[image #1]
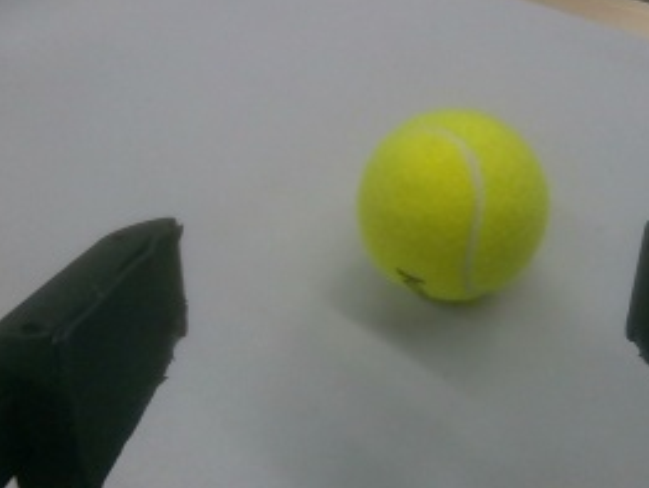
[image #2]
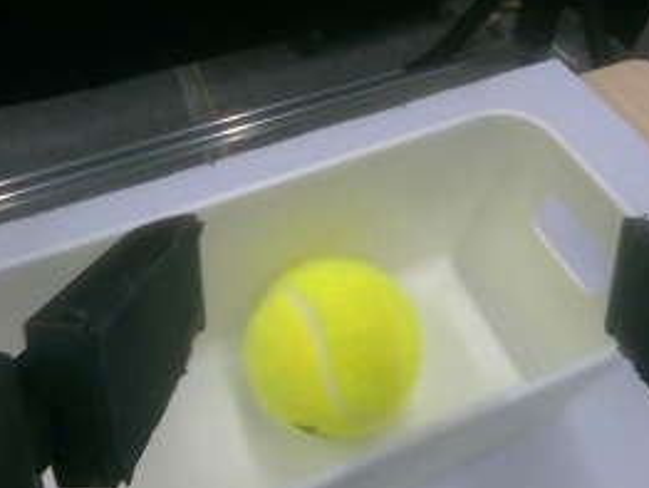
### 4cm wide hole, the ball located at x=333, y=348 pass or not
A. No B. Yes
A

